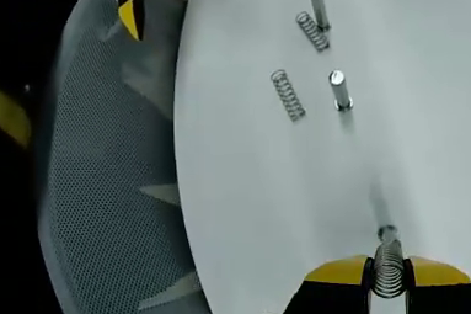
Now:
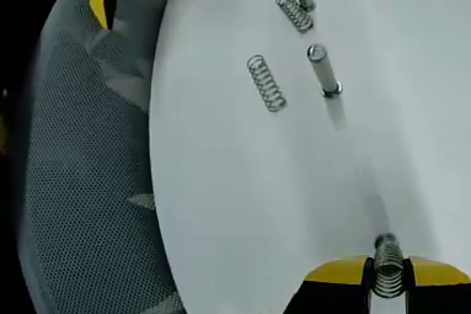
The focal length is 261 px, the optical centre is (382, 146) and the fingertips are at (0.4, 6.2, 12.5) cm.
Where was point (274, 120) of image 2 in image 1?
[294, 128]
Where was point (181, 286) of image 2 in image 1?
[200, 270]
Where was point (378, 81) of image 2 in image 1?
[384, 98]
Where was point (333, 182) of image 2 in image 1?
[344, 185]
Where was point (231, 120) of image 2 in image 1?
[255, 125]
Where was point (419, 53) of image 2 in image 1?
[421, 74]
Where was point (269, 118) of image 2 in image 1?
[289, 126]
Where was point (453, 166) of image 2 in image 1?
[445, 176]
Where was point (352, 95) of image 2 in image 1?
[361, 108]
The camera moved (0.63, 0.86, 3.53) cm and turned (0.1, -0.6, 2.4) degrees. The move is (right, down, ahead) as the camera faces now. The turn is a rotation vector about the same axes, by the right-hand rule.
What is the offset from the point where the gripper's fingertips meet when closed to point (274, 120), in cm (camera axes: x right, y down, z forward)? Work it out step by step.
Same point in image 1: (294, 128)
Lens distortion: too large to triangulate
Estimated depth ≈ 19.5 cm
Right of the camera ≈ -8.6 cm
Down from the camera ≈ -2.1 cm
From the fingertips = (right, down, depth) − fingertips = (-8.6, -2.1, 19.5) − (0.4, 6.2, 12.5) = (-9.0, -8.3, 7.0) cm
Would closing now pinch that exact spot? no
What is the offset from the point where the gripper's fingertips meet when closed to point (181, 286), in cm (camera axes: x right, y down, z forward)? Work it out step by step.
Same point in image 1: (200, 270)
Lens distortion: too large to triangulate
Estimated depth ≈ 16.2 cm
Right of the camera ≈ -18.8 cm
Down from the camera ≈ 13.1 cm
From the fingertips = (right, down, depth) − fingertips = (-18.8, 13.1, 16.2) − (0.4, 6.2, 12.5) = (-19.2, 6.9, 3.7) cm
Would closing now pinch that exact spot? no
